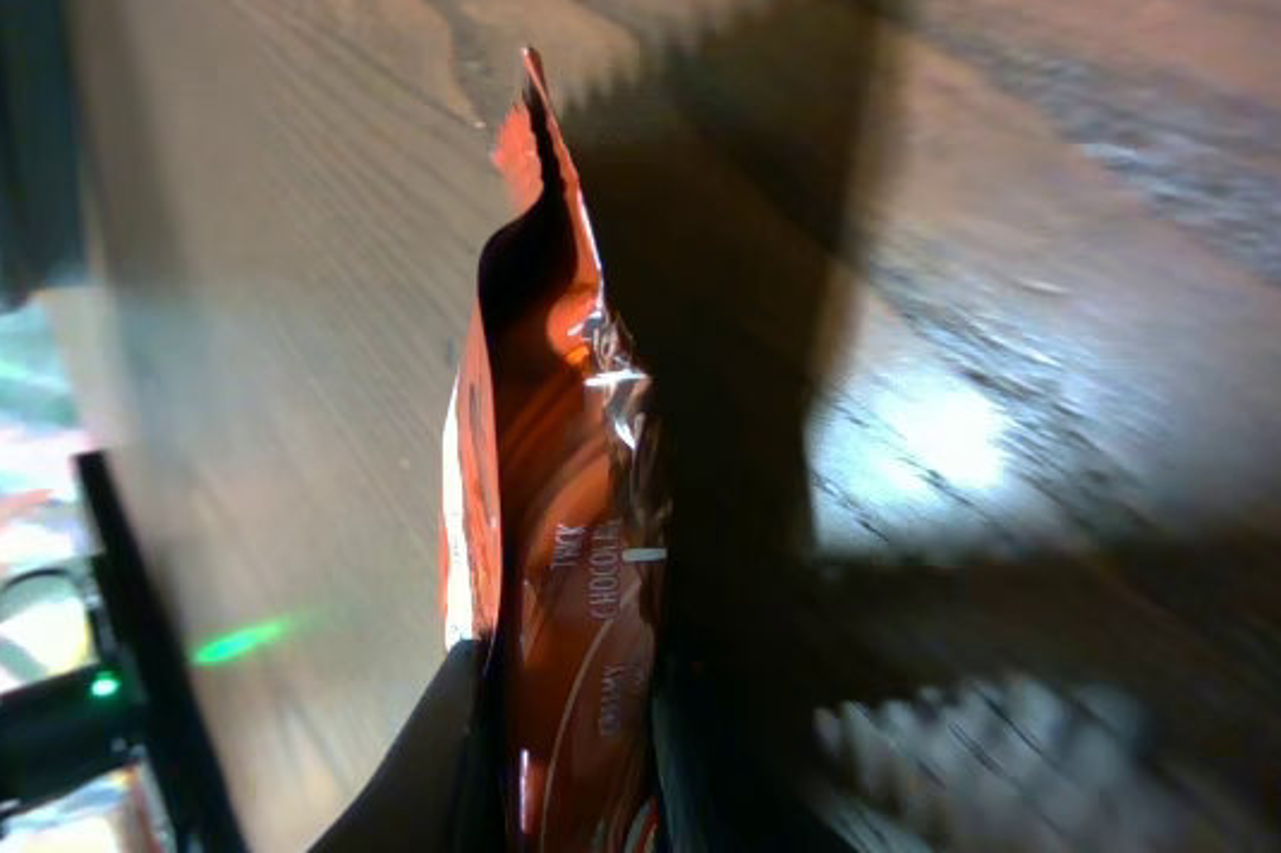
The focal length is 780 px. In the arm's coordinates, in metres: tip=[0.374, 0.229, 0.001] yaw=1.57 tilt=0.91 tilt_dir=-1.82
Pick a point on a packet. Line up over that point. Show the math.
Packet: pixel (554, 504)
Going straight down, the gripper lands at: (644, 662)
Gap right in the picture: about 0.009 m, after correcting for the viewing angle (in raw pixels, the point is left of the landing spot)
Gap up in the picture: about 0.030 m
Picture right, in the arm's axes = (cos(yaw), sin(yaw)) = (cos(1.57), sin(1.57)) = (0.001, 1.000)
Picture up, in the arm's axes = (-sin(yaw), cos(yaw)) = (-1.000, 0.001)
Move = gap right * picture right + gap up * picture up = 0.009 * (0.001, 1.000) + 0.030 * (-1.000, 0.001) = (-0.030, 0.009) m
Target = tip + move = (0.374, 0.229) + (-0.030, 0.009) = (0.344, 0.238) m
Distance to move = sqrt((-0.030)^2 + 0.009^2) = 0.031 m
Lined up before the move (within 0.02 m)? 0.031 >= 0.02, so no
